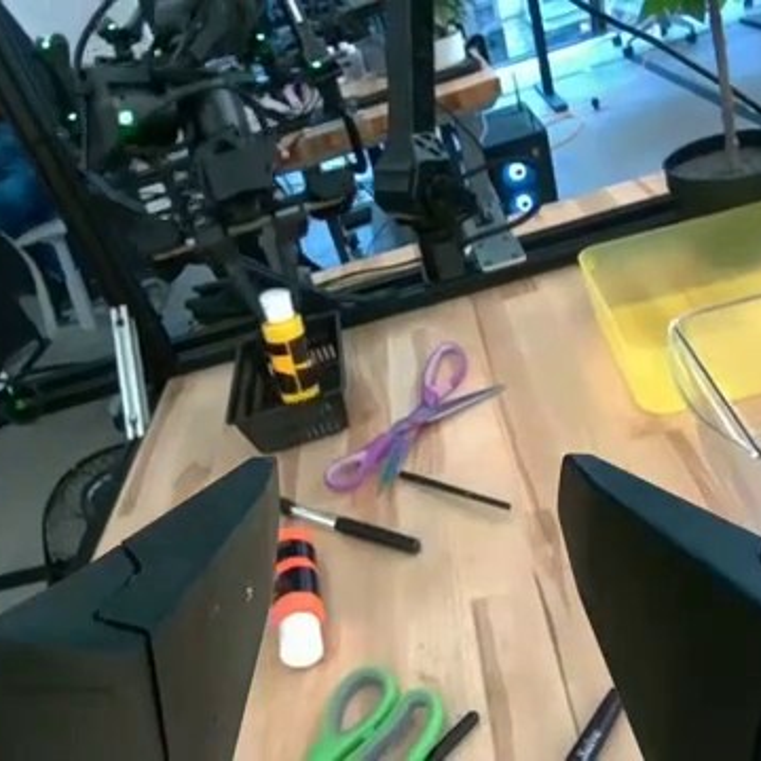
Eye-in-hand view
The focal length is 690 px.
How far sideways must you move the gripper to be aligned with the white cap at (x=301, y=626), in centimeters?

left: 5.5

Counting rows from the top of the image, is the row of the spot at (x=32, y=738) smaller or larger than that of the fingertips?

larger

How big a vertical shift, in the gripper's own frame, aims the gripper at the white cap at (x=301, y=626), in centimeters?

down: 24.2

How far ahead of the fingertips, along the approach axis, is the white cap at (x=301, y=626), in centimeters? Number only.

25.1

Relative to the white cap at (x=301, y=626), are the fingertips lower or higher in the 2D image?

higher

